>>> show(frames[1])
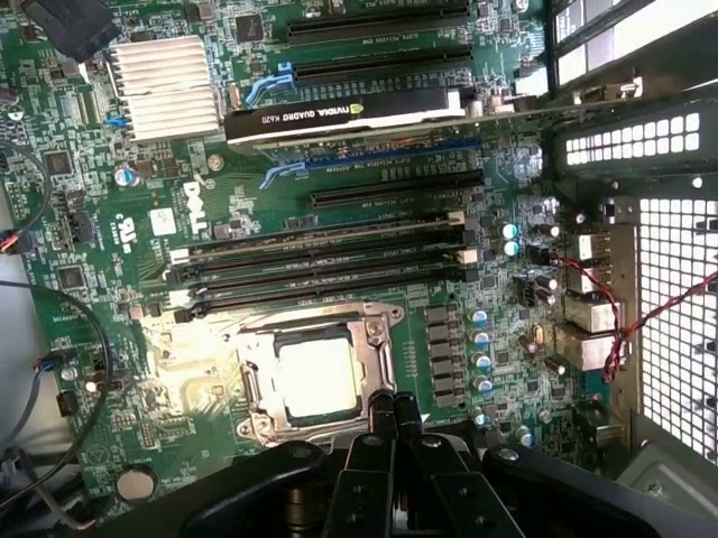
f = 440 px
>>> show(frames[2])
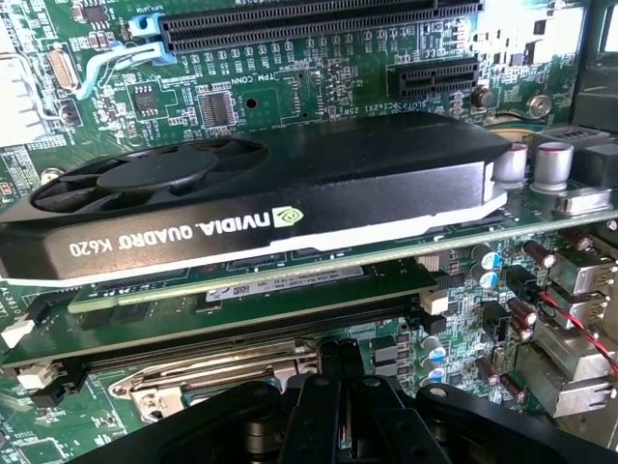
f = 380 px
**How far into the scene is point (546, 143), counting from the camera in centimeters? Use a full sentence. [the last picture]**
The distance between the camera and point (546, 143) comes out to 7.8 cm.

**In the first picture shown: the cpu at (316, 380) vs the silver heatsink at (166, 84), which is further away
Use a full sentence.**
Of the cpu at (316, 380) and the silver heatsink at (166, 84), the one sitting further away is the cpu.

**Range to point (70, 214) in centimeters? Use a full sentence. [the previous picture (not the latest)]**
The estimated depth of point (70, 214) from the camera is 21.6 cm.

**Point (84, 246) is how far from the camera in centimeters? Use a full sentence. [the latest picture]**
The depth of point (84, 246) is 5.8 cm.

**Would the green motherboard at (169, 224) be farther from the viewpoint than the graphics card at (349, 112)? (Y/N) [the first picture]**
Y

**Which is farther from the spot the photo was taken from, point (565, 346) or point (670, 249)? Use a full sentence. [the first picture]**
Of point (565, 346) and point (670, 249), the one sitting further away is point (565, 346).

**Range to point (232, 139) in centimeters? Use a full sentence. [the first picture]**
The estimated depth of point (232, 139) from the camera is 16.0 cm.

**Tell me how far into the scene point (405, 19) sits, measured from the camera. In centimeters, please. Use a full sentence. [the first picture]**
Along the camera's viewing axis, point (405, 19) is 21.6 cm out.

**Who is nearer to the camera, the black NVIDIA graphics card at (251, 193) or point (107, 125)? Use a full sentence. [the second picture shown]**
Out of the black NVIDIA graphics card at (251, 193) and point (107, 125), closest to the camera is the black NVIDIA graphics card at (251, 193).

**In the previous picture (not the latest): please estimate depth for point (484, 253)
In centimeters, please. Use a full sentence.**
Along the camera's viewing axis, point (484, 253) is 24.1 cm out.

